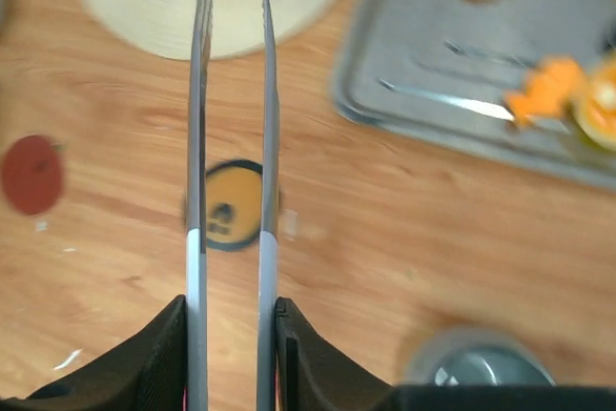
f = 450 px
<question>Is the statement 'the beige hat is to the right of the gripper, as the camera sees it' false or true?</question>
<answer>false</answer>
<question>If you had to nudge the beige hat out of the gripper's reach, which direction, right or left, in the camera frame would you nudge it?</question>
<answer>left</answer>
